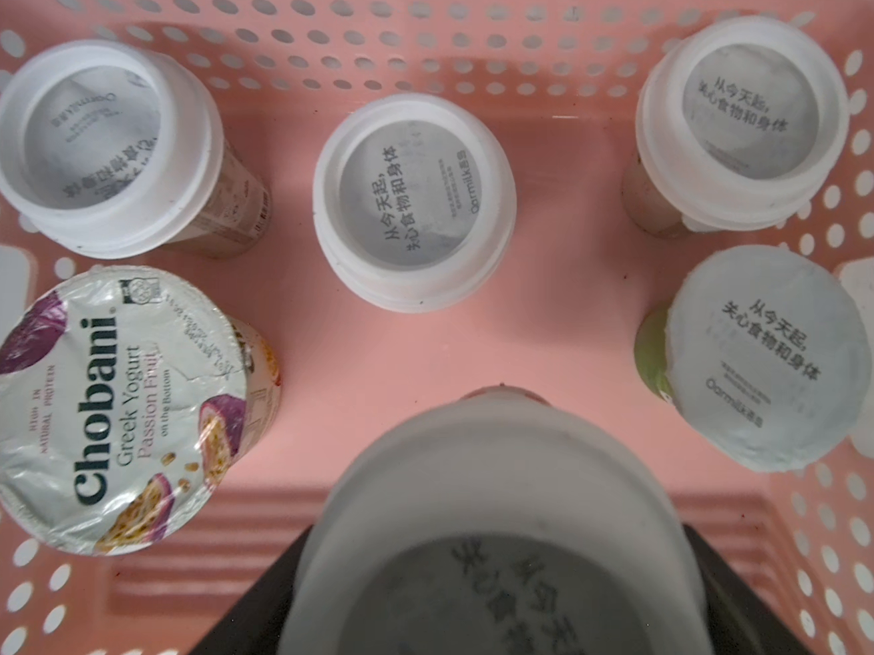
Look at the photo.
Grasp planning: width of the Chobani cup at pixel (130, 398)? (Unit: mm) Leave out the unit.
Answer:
90
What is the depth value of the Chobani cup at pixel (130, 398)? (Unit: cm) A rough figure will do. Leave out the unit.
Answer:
16
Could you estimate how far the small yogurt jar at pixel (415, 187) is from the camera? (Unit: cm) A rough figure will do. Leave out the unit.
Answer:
16
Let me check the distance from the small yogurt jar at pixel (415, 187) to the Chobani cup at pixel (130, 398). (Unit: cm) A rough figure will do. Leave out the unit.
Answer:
13
